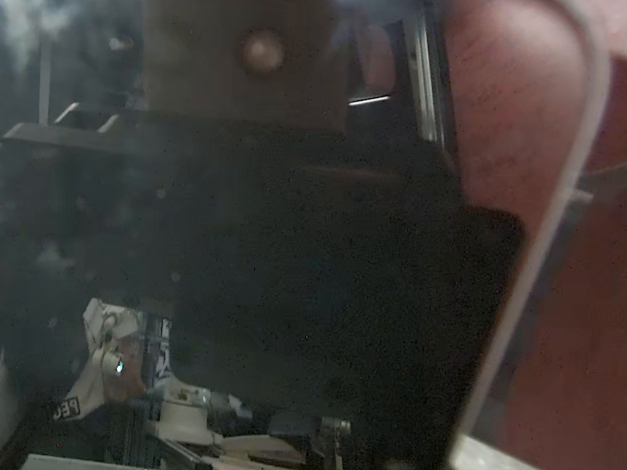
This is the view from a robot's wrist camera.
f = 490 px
<question>depth check: point [12, 398] beyond point [613, 450]?</question>
<answer>no</answer>
<question>From this vantage point, how far off is point [381, 453]? Roughly is fine.</question>
<answer>7 centimeters</answer>
<question>What's the z-distance of point [6, 397] from the camera? Roughly is fine.</question>
<answer>6 centimeters</answer>
